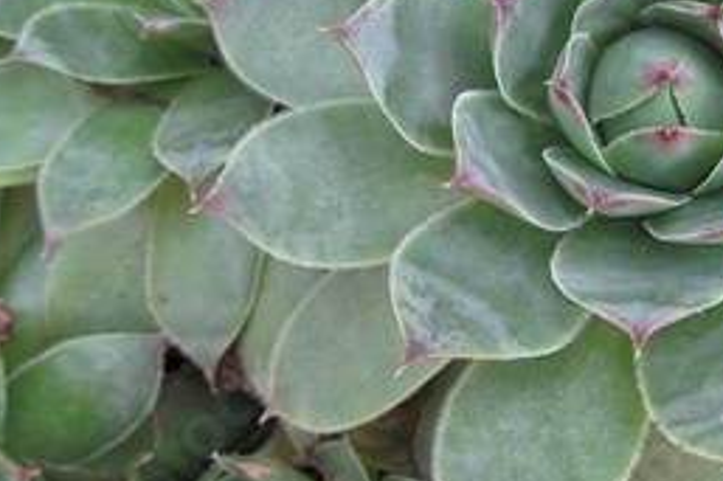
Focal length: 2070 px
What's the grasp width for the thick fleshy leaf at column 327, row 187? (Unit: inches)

0.6 inches

